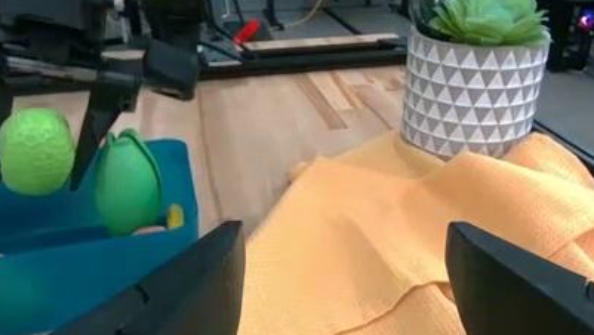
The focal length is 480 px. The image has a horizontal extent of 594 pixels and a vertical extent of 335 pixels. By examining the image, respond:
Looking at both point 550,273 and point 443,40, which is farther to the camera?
point 443,40

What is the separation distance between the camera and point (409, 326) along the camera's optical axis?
30.0 cm

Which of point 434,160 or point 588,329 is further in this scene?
point 434,160

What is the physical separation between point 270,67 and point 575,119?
257.6 cm

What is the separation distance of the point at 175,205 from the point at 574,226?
275 mm

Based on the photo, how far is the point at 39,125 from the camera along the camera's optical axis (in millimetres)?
289

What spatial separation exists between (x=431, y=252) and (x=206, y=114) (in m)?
0.35

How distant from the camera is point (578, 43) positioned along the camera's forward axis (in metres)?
3.30

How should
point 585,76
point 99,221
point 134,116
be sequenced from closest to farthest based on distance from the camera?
point 99,221, point 134,116, point 585,76

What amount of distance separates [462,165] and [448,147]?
0.249 feet

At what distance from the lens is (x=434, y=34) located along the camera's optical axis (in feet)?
1.43

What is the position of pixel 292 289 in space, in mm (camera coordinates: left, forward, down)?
(3, 324, 81)

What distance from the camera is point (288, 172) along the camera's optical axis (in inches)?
18.66

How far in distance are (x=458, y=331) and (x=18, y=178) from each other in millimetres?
278

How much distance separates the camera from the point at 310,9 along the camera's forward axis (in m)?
4.67

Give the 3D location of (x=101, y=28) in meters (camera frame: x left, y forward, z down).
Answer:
(0.124, 0.310, -0.088)

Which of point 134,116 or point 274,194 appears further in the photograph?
point 134,116

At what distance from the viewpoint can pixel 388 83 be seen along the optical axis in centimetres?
68.9

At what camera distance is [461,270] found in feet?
0.32

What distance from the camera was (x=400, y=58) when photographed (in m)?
0.76

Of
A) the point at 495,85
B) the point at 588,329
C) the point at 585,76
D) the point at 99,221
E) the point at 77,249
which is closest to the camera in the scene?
the point at 588,329

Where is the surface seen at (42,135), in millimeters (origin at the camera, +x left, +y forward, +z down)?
(150, 288, -19)

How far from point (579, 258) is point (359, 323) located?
0.15 m
